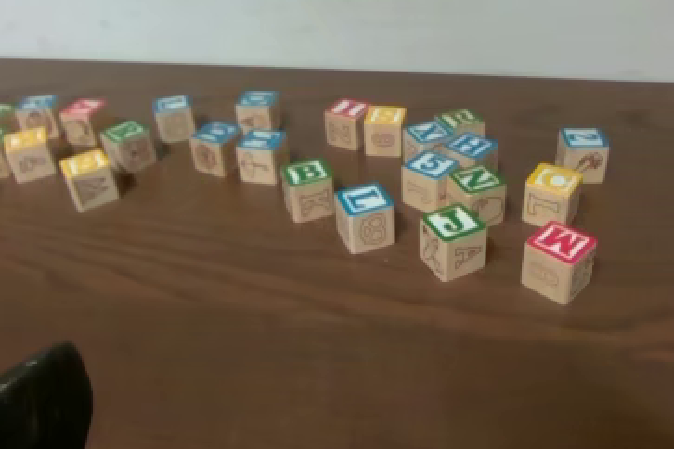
**Moving sideways at a steady speed, the yellow block seen at (554, 179) would exit the picture slowest by heading which way, right or left?**
left

**Measuring distance in pixels from the image's bottom edge, which of the yellow block seen at (554, 179) or the wooden block seen at (557, 251) is farther?**
the yellow block

**Would the wooden block seen at (557, 251) mostly fit inside a crop of the image's right half?**
yes

